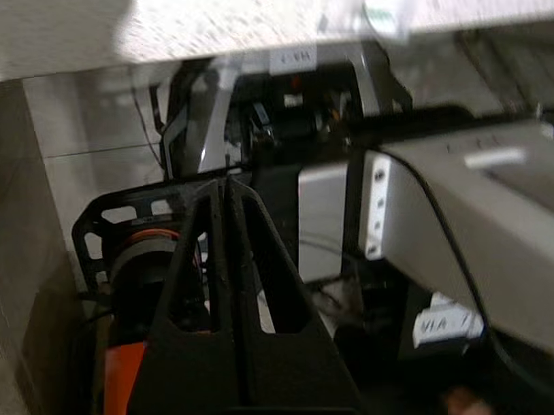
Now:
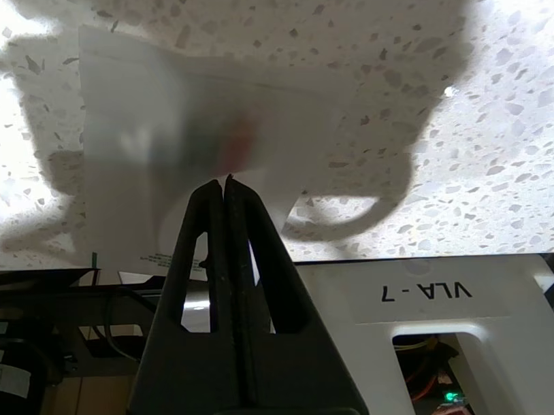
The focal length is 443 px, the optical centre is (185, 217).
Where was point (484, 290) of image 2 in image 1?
[512, 137]
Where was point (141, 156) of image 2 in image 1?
out of view
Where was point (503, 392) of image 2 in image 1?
[551, 176]
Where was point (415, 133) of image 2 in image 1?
out of view
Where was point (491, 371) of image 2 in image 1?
[537, 171]
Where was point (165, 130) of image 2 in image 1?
out of view
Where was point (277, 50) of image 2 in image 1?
out of view
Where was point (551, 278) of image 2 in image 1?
[551, 131]
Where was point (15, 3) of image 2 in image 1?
out of view
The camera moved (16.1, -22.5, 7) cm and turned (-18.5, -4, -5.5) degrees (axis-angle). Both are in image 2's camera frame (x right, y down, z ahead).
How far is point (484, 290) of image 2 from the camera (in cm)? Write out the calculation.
Same point in image 1: (512, 137)
Lens distortion: small
Without the rotation = (512, 137) rotated by (18.5, 4, 5.5) degrees = (619, 5)
Shift in y = 5 - 290 = -285 px
Pixels from centre = 5 - 217 = -212 px
Depth = (focal length · move down - pixels from centre · move ahead) / shift = (443 · (-22.5) - (-212) · 7) / (-285) = (-9967.5 - (-1484)) / (-285) = -8483.5 / (-285) = 29.8 cm
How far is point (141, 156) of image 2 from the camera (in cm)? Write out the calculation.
Same point in image 1: out of view, so can't triangulate
Estimated depth ≈ 12.8 cm
